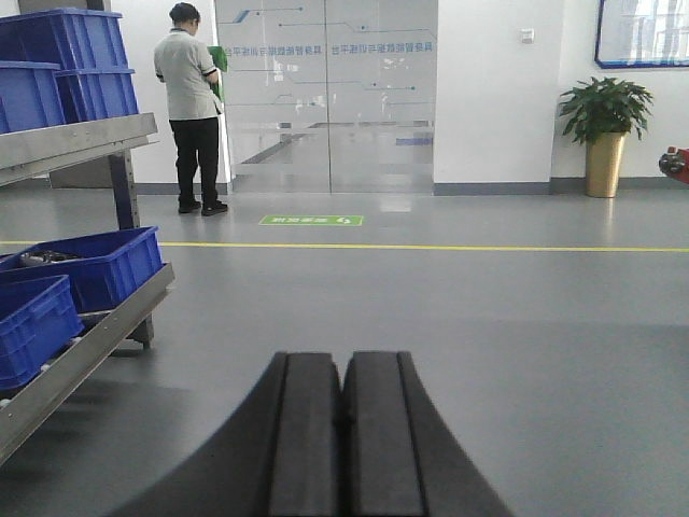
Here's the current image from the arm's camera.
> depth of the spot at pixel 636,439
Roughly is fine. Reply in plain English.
The spot at pixel 636,439 sits about 1.5 m away.
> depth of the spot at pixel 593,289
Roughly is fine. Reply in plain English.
The spot at pixel 593,289 sits about 2.5 m away.
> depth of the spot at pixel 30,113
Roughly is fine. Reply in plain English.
The spot at pixel 30,113 sits about 1.2 m away.
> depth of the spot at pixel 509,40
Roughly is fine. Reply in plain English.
The spot at pixel 509,40 sits about 4.1 m away.
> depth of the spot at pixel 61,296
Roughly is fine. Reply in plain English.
The spot at pixel 61,296 sits about 1.4 m away.
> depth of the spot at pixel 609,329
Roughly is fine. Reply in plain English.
The spot at pixel 609,329 sits about 2.1 m away.
